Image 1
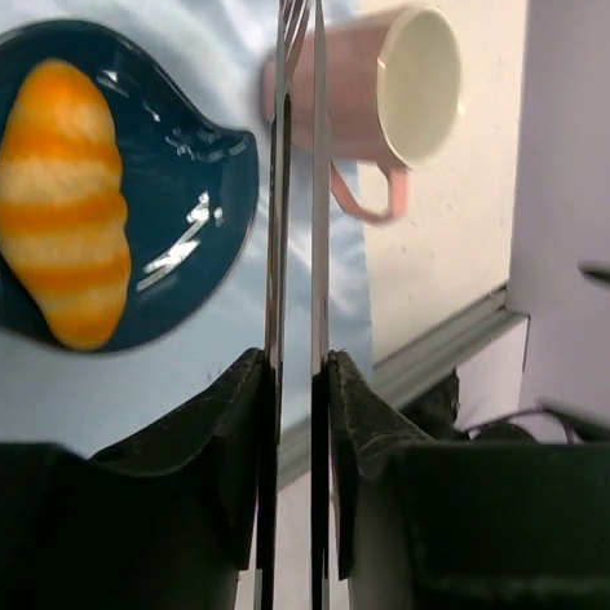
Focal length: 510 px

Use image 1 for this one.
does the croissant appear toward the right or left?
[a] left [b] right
[a]
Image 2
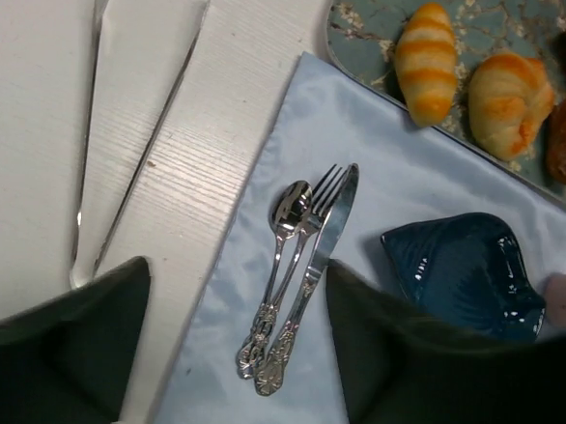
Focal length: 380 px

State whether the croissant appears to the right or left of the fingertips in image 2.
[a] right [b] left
[a]
